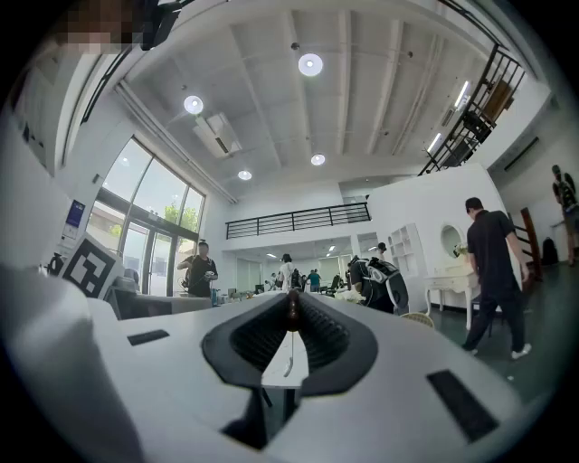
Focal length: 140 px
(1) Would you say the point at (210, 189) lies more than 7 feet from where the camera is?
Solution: Yes.
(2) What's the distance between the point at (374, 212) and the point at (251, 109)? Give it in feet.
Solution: Roughly 17.9 feet.
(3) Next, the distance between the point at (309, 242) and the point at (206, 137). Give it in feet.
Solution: Roughly 16.7 feet.
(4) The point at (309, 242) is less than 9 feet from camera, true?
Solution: No.
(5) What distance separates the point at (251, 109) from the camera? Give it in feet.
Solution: Roughly 11.8 feet.
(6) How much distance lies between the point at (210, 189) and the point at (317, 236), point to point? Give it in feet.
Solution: Roughly 15.7 feet.
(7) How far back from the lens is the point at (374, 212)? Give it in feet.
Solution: Roughly 14.3 feet.
